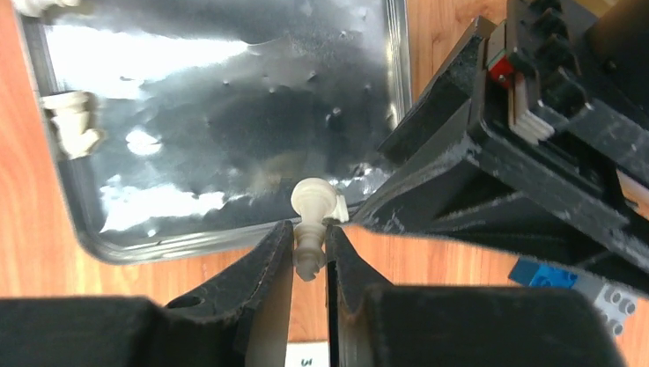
Is the gap between the camera and the point at (114, 205) smaller than 50 cm?
Yep.
Is the point at (248, 304) less than 10 cm away from where the picture was taken?
Yep.
How far off is the point at (413, 188) from whoever took this picture?
~13.8 cm.
So how far is the point at (190, 53) from the point at (27, 126)?
~8.5 cm.
What's the depth of the point at (71, 289) in this frame?
~19.5 cm.
How far away does the point at (27, 126) sit from the point where this was shot?
~18.1 cm.
Depth of the point at (190, 53) from the viewer?
~19.3 cm.
